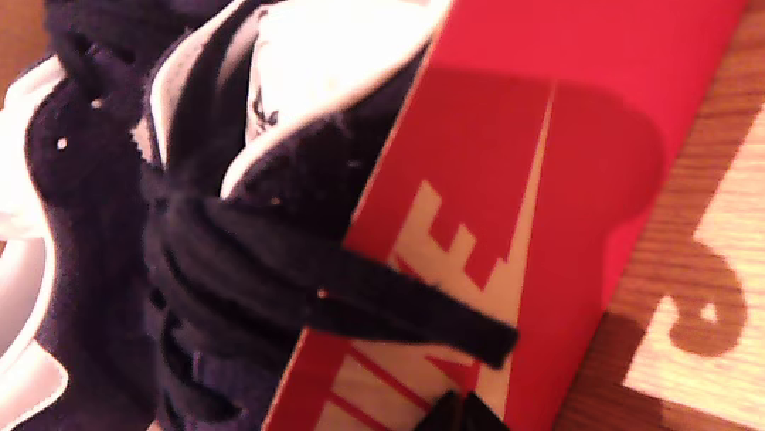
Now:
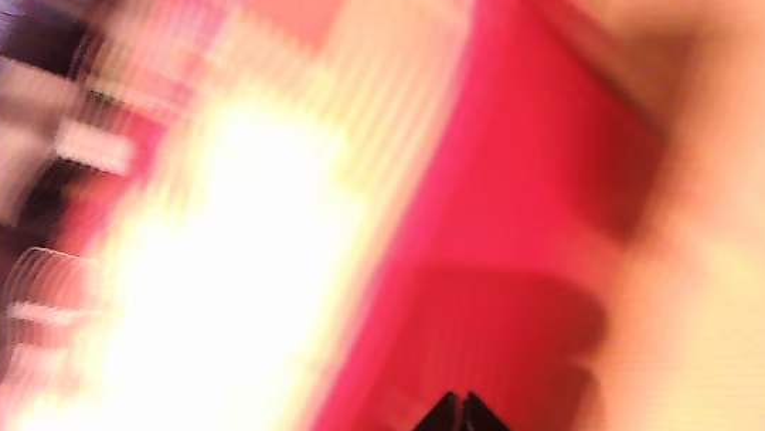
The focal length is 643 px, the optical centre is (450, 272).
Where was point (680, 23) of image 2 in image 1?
out of view
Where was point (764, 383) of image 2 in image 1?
out of view
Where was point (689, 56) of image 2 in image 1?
out of view
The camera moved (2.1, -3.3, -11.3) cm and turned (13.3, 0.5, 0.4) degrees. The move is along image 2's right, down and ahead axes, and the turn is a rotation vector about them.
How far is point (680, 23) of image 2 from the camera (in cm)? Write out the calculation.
Same point in image 1: out of view, so can't triangulate
Depth ≈ 29.9 cm
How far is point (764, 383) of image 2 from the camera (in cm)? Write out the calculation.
Same point in image 1: out of view, so can't triangulate
Depth ≈ 21.8 cm
